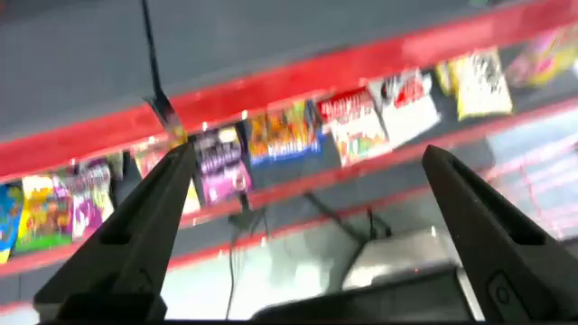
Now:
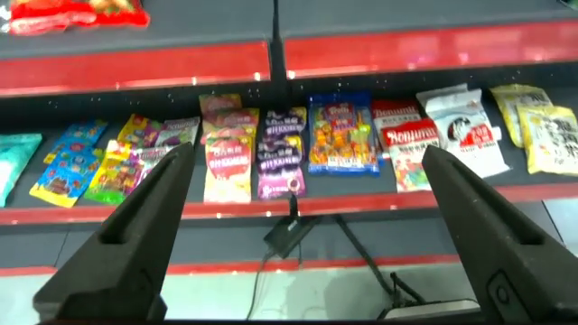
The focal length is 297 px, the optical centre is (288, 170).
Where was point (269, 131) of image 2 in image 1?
hidden
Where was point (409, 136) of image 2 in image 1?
[344, 104]
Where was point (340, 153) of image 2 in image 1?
[279, 138]
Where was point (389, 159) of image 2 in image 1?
[329, 134]
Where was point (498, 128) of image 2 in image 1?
[428, 78]
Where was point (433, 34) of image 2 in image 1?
[337, 60]
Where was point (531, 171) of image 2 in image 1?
[460, 117]
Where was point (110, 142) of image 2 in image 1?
[24, 179]
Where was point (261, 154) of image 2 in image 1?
[199, 156]
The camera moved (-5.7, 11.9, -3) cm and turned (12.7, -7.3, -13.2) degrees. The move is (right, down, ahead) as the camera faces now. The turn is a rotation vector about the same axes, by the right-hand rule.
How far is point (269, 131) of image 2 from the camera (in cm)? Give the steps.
Match in image 1: hidden, so can't triangulate
Depth by eye ≈ 73.3 cm
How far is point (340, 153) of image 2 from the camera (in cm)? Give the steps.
Match in image 1: (279, 138)
Lens distortion: small
With the camera's turn undone = (279, 138) rotated by (-12.7, 7.3, 13.2) degrees = (317, 207)
Disparity in y = 207 − 153 = 54 px
Pixels from centre = 207 − 170 = 37 px
Depth = (focal length × move down − pixels from centre × move ahead) ÷ disparity = (297 × 11.9 − 37 × (-3)) ÷ 54 = (3534.3 − (-111)) ÷ 54 = 3645.3 ÷ 54 = 67.5 cm
